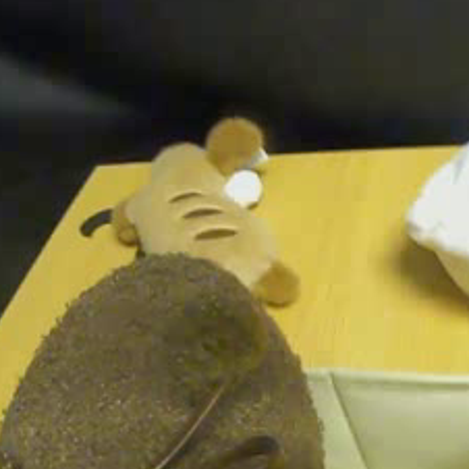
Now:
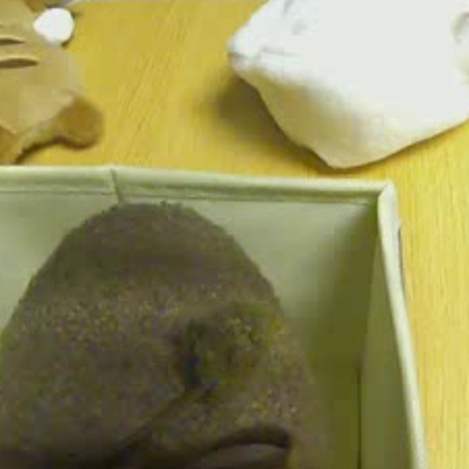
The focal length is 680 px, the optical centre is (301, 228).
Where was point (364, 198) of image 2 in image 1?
out of view
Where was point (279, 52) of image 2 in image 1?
[452, 227]
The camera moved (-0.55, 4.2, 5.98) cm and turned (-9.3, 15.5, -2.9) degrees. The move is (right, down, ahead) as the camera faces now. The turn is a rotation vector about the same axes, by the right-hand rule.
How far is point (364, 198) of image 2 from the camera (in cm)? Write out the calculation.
Same point in image 1: out of view, so can't triangulate
Depth ~ 22.4 cm
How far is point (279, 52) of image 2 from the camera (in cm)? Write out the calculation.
Same point in image 1: (452, 227)
Lens distortion: too large to triangulate
Depth ~ 38.4 cm
